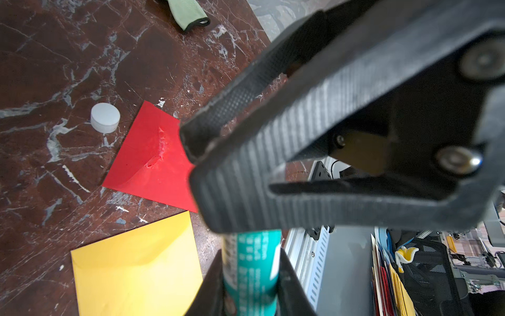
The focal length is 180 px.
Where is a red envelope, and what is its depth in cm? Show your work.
Position in the image: (153, 164)
Edges: (149, 199), (172, 116)
Size in pixels = √((172 - 149)² + (199 - 116)²) = 86 px
Real size ≈ 10.8 cm
Depth = focal length × real size / size in pixels = 180 × 10.8 / 86 = 22.6 cm
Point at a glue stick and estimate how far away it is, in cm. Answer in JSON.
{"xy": [252, 262], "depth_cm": 5.8}
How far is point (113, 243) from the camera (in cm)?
17.6
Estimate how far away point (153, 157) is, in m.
0.218
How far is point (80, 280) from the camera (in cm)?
15.5
